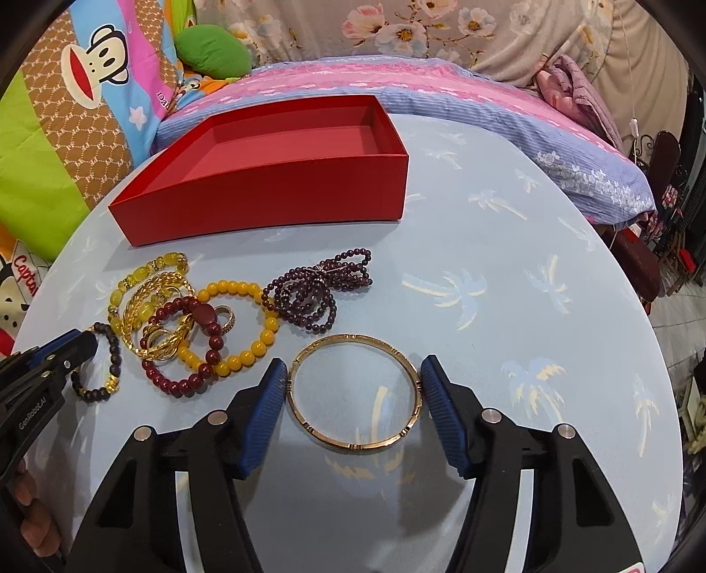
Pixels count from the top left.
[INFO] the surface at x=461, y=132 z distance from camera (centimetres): 32.7
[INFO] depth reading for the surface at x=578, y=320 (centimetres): 13.3
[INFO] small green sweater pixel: small green sweater not visible
